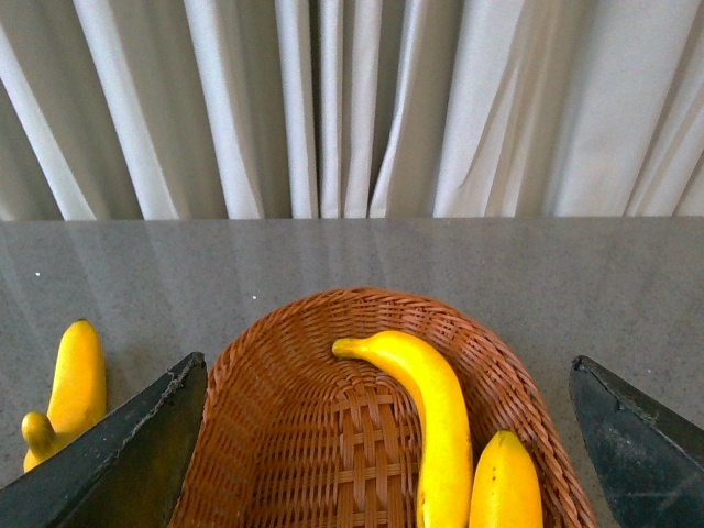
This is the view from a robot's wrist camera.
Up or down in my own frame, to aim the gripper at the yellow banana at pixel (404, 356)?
down

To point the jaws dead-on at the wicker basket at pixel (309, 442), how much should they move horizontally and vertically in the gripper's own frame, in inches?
2 to the left, then 8 down

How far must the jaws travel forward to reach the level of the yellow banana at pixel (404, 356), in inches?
7

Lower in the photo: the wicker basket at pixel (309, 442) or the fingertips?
the wicker basket at pixel (309, 442)

